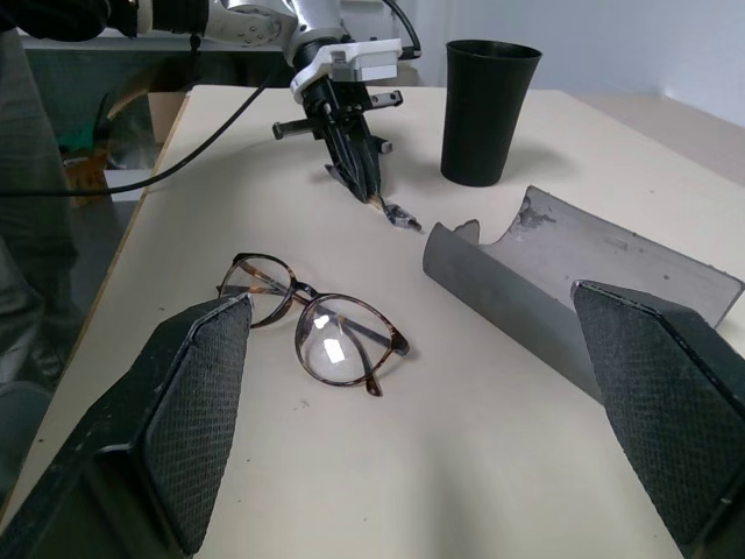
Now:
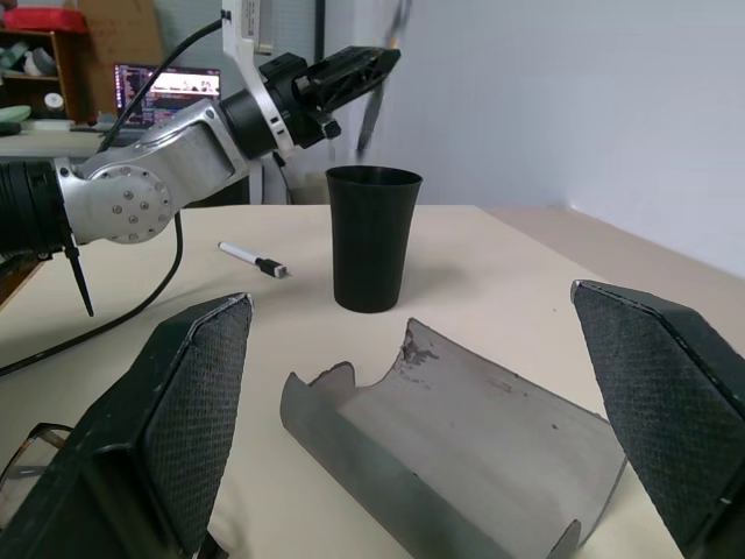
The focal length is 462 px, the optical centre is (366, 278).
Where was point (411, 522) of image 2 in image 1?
[548, 337]
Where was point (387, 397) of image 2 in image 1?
[506, 253]
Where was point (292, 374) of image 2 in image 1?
[438, 224]
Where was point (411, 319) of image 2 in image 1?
[530, 187]
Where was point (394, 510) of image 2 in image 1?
[532, 329]
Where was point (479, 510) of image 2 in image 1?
hidden
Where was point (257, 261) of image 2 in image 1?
hidden
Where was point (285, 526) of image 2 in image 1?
[442, 338]
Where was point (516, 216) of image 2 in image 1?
[606, 103]
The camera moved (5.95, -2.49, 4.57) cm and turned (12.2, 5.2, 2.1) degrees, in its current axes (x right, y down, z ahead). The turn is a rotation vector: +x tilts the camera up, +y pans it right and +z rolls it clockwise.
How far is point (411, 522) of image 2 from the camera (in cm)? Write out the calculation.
Same point in image 1: (548, 337)
Lens distortion: small
With the camera's turn undone = (548, 337) rotated by (-12.2, -5.2, -2.1) degrees = (512, 432)
Shift in x = 512 − 411 = 101 px
Pixels from centre = 512 − 366 = 146 px
Depth = (focal length × move right − pixels from centre × move ahead) / shift = (462 × 5.95 − 146 × 4.57) / 101 = (2748.9 − 667.22) / 101 = 2081.68 / 101 = 20.6 cm
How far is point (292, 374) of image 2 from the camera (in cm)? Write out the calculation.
Same point in image 1: (438, 224)
Lens distortion: small
With the camera's turn undone = (438, 224) rotated by (-12.2, -5.2, -2.1) degrees = (395, 321)
Shift in x = 395 − 292 = 103 px
Pixels from centre = 395 − 366 = 29 px
Depth = (focal length × move right − pixels from centre × move ahead) / shift = (462 × 5.95 − 29 × 4.57) / 103 = (2748.9 − 132.53) / 103 = 2616.37 / 103 = 25.4 cm
